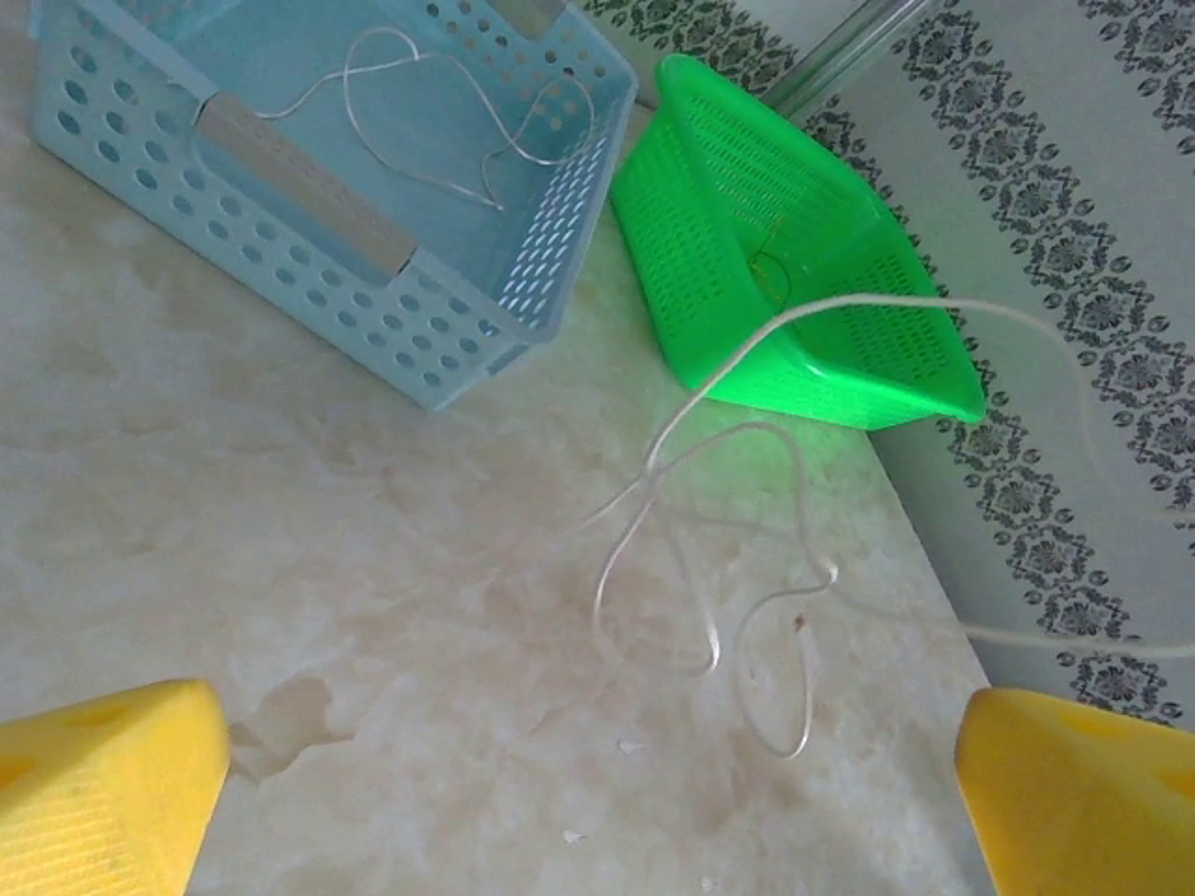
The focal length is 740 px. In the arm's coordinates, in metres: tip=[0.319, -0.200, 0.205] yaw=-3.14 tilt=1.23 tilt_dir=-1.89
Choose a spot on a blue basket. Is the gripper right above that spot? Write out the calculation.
Blue basket: pixel (430, 284)
Where the gripper would land: (151, 874)
Offset right in the image: about 0.013 m
Offset up in the image: about 0.195 m
Image right, in the arm's axes = (cos(yaw), sin(yaw)) = (cos(-3.14), sin(-3.14)) = (-1.000, -0.002)
Image up, in the arm's axes = (-sin(yaw), cos(yaw)) = (0.002, -1.000)
Move = offset right * image right + offset up * image up = 0.013 * (-1.000, -0.002) + 0.195 * (0.002, -1.000) = (-0.013, -0.195) m
Target = tip + move = (0.319, -0.200) + (-0.013, -0.195) = (0.306, -0.395) m
Distance to move = sqrt((-0.013)^2 + (-0.195)^2) = 0.195 m
Lined up (within 0.02 m)? 0.195 >= 0.02, so no
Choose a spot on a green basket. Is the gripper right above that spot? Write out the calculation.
Green basket: pixel (695, 210)
Where the gripper would land: (151, 874)
Offset right in the image: about 0.167 m
Offset up in the image: about 0.374 m
Image right, in the arm's axes = (cos(yaw), sin(yaw)) = (cos(-3.14), sin(-3.14)) = (-1.000, -0.002)
Image up, in the arm's axes = (-sin(yaw), cos(yaw)) = (0.002, -1.000)
Move = offset right * image right + offset up * image up = 0.167 * (-1.000, -0.002) + 0.374 * (0.002, -1.000) = (-0.166, -0.374) m
Target = tip + move = (0.319, -0.200) + (-0.166, -0.374) = (0.153, -0.574) m
Distance to move = sqrt((-0.166)^2 + (-0.374)^2) = 0.409 m
Lined up (within 0.02 m)? 0.409 >= 0.02, so no
